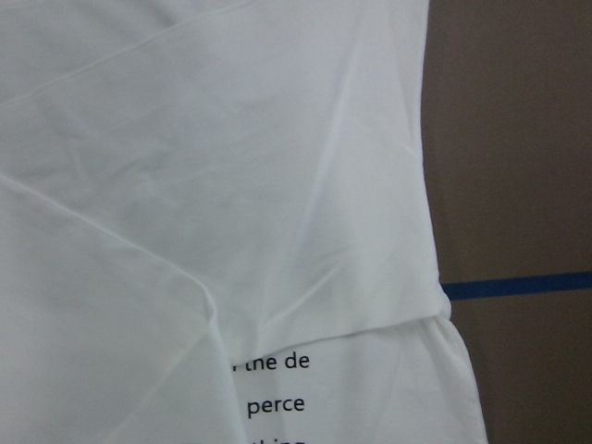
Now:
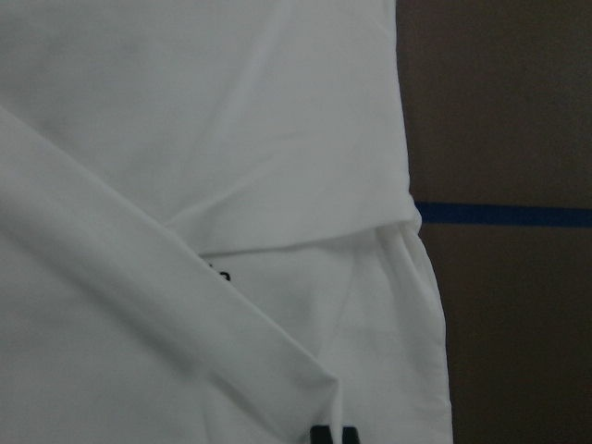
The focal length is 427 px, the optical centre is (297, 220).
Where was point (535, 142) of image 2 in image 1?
[563, 216]
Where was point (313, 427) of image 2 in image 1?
out of view
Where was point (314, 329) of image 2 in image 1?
[372, 393]
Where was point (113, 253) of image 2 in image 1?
[230, 352]
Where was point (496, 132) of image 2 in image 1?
[523, 214]
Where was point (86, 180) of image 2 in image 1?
[209, 304]
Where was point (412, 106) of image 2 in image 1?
[442, 205]
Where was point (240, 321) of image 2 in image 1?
[317, 392]
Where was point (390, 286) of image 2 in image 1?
[430, 358]
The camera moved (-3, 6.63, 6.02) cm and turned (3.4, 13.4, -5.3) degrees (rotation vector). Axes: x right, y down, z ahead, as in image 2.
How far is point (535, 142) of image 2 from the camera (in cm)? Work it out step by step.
Same point in image 1: (563, 216)
Lens distortion: small
Without the rotation = (563, 216) rotated by (-3.4, -13.4, 5.3) degrees = (439, 258)
Disparity in y = 258 - 142 = 116 px
Pixels from centre = 258 - 220 = 38 px
Depth = (focal length * move down - pixels from centre * move ahead) / disparity = (427 * 6.63 - 38 * 6.02) / 116 = (2831.01 - 228.76) / 116 = 2602.25 / 116 = 22.4 cm
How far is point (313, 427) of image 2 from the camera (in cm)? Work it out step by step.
Same point in image 1: out of view, so can't triangulate
Depth by eye ~ 15.6 cm
